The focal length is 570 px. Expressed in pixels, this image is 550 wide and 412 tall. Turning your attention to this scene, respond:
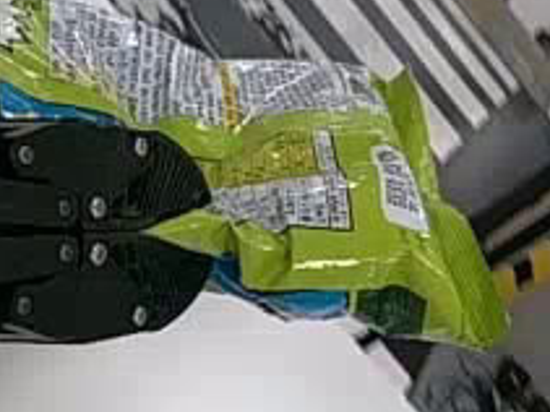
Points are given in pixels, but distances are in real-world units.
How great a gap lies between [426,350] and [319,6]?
1.945 m

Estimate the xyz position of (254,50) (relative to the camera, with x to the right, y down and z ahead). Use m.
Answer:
(-0.071, -0.610, 2.310)

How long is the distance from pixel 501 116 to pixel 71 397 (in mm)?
4597

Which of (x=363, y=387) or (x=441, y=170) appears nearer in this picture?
(x=363, y=387)

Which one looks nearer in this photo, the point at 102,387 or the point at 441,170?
the point at 102,387

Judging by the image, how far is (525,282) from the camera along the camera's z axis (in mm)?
2020

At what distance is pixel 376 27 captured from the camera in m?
3.463

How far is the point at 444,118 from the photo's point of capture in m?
3.385

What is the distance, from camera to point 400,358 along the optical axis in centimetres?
179.5

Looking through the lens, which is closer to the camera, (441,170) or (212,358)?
(212,358)

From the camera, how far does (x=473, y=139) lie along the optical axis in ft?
11.646

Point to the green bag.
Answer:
(374, 212)

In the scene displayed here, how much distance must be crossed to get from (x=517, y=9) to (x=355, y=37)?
5.592m

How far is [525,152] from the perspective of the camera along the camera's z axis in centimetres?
426.8

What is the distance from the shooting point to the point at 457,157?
10.462ft

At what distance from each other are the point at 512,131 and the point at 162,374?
447.8 cm

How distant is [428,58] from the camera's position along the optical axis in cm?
386.1

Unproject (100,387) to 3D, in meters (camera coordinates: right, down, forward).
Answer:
(-0.112, 0.119, 0.395)
